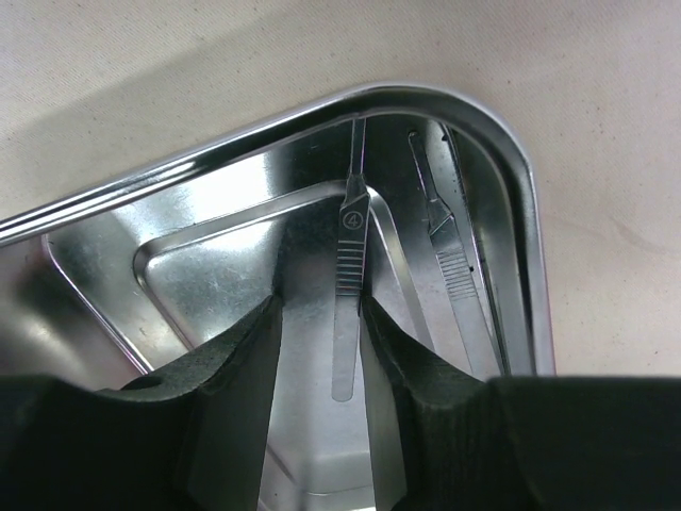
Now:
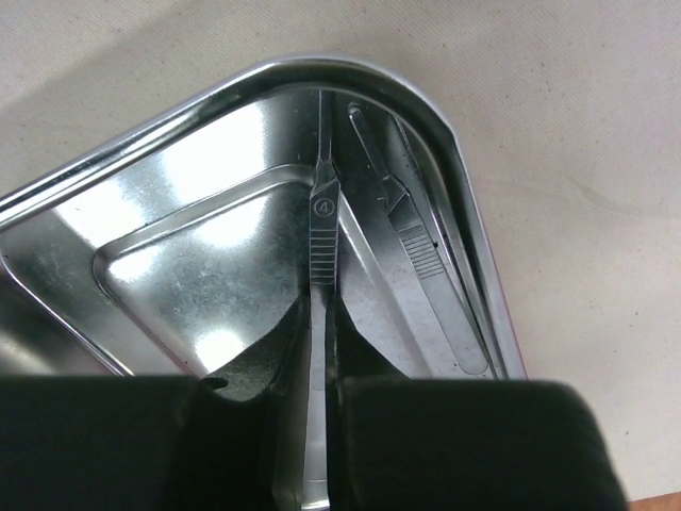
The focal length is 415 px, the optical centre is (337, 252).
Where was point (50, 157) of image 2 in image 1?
[113, 151]
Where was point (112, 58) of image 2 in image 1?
[190, 63]
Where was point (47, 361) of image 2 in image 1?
[72, 348]
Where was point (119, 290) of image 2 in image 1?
[156, 285]
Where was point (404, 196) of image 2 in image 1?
[449, 219]
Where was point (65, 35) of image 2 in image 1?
[150, 39]
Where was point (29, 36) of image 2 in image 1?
[116, 37]
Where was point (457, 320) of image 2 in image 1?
[481, 344]
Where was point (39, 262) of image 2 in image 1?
[83, 251]
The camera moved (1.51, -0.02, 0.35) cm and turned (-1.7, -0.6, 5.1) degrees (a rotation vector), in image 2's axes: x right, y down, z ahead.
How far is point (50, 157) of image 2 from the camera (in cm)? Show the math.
Match in image 1: (113, 151)
Lens distortion: small
With the camera's turn undone = (113, 151) rotated by (1.7, 0.6, -5.1) degrees = (108, 159)
Parallax in x = 108 − 50 = 58 px
Pixels from centre = 108 − 337 = -229 px
Depth = (focal length × move right − pixels from centre × move ahead) ÷ parallax = (415 × 1.51 − (-229) × 0.35) ÷ 58 = (626.65 − (-80.15)) ÷ 58 = 706.8 ÷ 58 = 12.2 cm
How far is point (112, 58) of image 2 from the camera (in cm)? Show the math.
Match in image 1: (190, 63)
Lens distortion: small
With the camera's turn undone = (190, 63) rotated by (1.7, 0.6, -5.1) degrees = (176, 63)
Parallax in x = 176 − 112 = 64 px
Pixels from centre = 176 − 337 = -161 px
Depth = (focal length × move right − pixels from centre × move ahead) ÷ parallax = (415 × 1.51 − (-161) × 0.35) ÷ 64 = (626.65 − (-56.35)) ÷ 64 = 683 ÷ 64 = 10.7 cm
